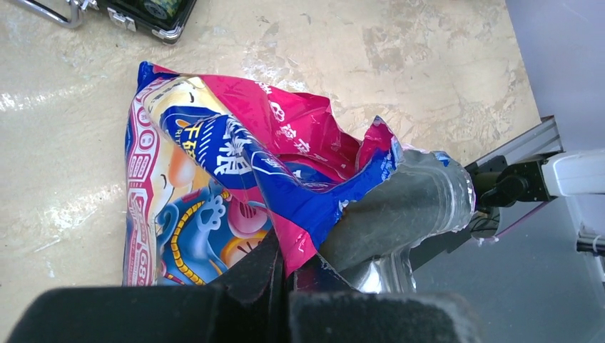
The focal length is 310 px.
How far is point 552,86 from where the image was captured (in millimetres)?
662

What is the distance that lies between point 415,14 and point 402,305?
63.1cm

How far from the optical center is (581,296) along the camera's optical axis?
0.704 metres

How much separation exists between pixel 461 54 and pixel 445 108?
0.396ft

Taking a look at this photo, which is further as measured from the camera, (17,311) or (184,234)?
(17,311)

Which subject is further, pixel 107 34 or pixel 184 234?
pixel 107 34

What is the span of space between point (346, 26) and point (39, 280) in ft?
1.746

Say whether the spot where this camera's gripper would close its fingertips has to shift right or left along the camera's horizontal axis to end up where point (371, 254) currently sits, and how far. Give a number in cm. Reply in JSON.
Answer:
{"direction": "right", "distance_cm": 5.8}

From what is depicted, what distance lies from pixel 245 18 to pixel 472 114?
458mm

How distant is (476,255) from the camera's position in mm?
580

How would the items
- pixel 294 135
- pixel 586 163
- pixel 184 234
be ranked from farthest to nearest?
pixel 586 163, pixel 294 135, pixel 184 234

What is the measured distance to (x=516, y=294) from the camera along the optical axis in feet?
2.035

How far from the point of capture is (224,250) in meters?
0.174

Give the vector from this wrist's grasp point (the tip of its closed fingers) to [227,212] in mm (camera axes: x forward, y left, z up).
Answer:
(30, 38, 2)

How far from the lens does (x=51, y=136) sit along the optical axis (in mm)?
343

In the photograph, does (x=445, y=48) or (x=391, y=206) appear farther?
(x=445, y=48)

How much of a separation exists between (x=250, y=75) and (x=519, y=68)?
0.596m

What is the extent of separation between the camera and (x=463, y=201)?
0.246 meters

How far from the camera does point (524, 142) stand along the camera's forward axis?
2.140ft

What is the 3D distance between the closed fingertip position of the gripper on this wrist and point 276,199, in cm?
4.3

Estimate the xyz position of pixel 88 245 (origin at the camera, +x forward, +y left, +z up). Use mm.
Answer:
(353, 254, -83)

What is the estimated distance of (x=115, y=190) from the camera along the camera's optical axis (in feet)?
1.199

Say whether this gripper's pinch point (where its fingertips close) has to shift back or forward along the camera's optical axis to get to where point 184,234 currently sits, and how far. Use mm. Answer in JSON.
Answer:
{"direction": "forward", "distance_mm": 40}

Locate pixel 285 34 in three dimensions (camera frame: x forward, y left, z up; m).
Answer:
(0.457, 0.033, 0.208)

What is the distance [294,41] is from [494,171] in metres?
0.453

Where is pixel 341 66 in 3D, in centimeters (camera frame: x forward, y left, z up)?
(49.1, -5.4, 17.2)

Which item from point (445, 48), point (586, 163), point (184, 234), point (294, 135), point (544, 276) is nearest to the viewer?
point (184, 234)
